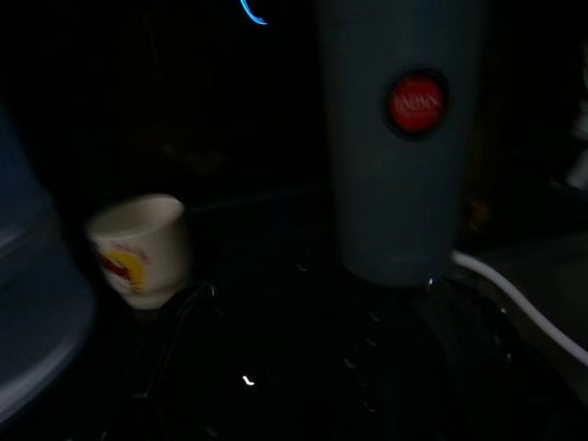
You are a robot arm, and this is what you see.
I'd like the distance from the camera to pixel 152,226. Report lengths in meters. Just the number. -> 0.325
Where along the depth axis is pixel 92,221, counting from the camera, in meters? Just the number. -> 0.342
Along the optical axis, what's the offset from pixel 115,267 to pixel 297,231, in meters? Just the number. -> 0.134
Looking at this photo, what's the depth of pixel 393,52, in meters? Just the number. -> 0.253
Pixel 339,83 vs pixel 527,263: is the first one nearer the camera? -> yes
Compute the norm of the vector from pixel 393,52 to pixel 152,226. Report lengths in meters. Just the number. -> 0.239
